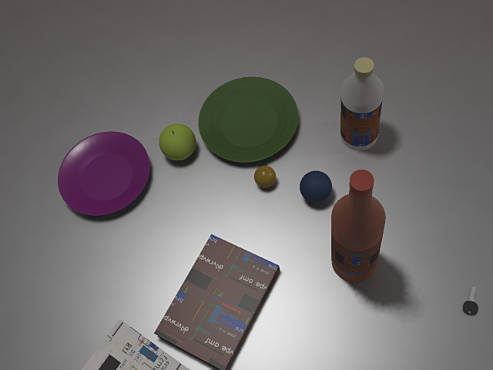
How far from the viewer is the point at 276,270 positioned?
1026 mm

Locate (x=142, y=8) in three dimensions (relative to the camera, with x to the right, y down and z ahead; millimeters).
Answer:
(-229, -387, 1354)

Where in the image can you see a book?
(218, 302)

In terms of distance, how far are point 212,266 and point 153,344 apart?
15.9cm

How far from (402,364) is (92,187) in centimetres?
63.1

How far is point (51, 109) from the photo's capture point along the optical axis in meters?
1.26

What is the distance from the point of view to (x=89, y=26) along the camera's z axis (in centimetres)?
134.9

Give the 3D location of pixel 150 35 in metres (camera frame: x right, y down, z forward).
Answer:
(-0.204, -0.317, 1.316)

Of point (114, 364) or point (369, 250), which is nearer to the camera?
point (369, 250)

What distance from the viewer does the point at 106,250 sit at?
110.4 centimetres

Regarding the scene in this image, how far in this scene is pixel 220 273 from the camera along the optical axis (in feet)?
3.39

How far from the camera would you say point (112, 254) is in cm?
109.9

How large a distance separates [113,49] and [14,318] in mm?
584

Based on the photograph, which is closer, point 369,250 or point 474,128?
point 369,250

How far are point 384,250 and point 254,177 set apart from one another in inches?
10.15

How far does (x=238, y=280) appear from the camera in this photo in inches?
40.33

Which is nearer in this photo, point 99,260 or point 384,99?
point 99,260

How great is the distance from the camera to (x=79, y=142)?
1.19 metres
